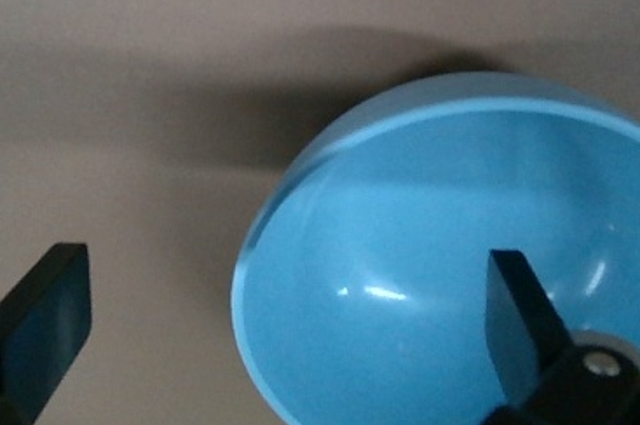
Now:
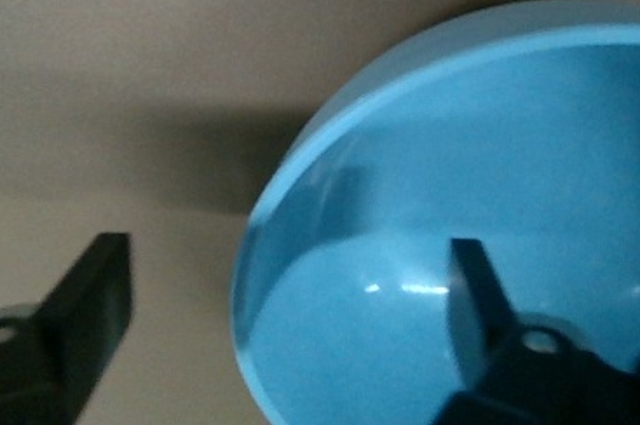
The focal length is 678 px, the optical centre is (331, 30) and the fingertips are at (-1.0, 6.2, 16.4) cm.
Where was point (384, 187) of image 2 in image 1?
[356, 210]
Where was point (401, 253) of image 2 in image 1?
[370, 264]
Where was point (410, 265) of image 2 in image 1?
[377, 274]
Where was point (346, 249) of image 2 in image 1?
[323, 260]
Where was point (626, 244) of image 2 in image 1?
[543, 261]
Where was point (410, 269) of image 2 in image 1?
[377, 277]
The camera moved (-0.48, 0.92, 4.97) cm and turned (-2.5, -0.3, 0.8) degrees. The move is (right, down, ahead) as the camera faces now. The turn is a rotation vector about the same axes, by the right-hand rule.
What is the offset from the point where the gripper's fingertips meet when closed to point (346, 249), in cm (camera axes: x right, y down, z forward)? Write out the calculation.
Same point in image 1: (323, 260)
Lens distortion: small
Corrected for the turn = (323, 260) rotated by (2.5, 0.3, -0.8) degrees = (330, 228)
Shift in y = 228 − 249 = -21 px
Pixels from centre = 228 − 30 = 198 px
Depth = (focal length × move down − pixels from centre × move ahead) ÷ shift = (678 × 0.92 − 198 × 4.97) ÷ (-21) = (623.76 − 984.06) ÷ (-21) = -360.3 ÷ (-21) = 17.2 cm
Right of the camera = (x − centre x) × depth ÷ focal length = (346 − 331) × 17.2 ÷ 678 = 0.4 cm
Down from the camera = (y − centre y) × depth ÷ focal length = (249 − 30) × 17.2 ÷ 678 = 5.6 cm
From the fingertips = (right, down, depth) − fingertips = (0.4, 5.6, 17.2) − (-1.0, 6.2, 16.4) = (1.4, -0.6, 0.8) cm
Between the fingers? maybe
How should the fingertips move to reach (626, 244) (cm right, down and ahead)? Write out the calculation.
Same point in image 1: (543, 261)
Lens distortion: small
Corrected for the turn = (543, 261) rotated by (2.5, 0.3, -0.8) degrees = (547, 226)
Shift in x = 547 − 626 = -79 px
Pixels from centre = 547 − 331 = 216 px
Depth = (focal length × move right − pixels from centre × move ahead) ÷ shift = (678 × (-0.48) − 216 × 4.97) ÷ (-79) = (-325.44 − 1073.52) ÷ (-79) = -1398.96 ÷ (-79) = 17.7 cm
Right of the camera ≈ 7.8 cm
Down from the camera ≈ 5.7 cm
From the fingertips = (right, down, depth) − fingertips = (7.8, 5.7, 17.7) − (-1.0, 6.2, 16.4) = (8.8, -0.5, 1.3) cm
Between the fingers? no
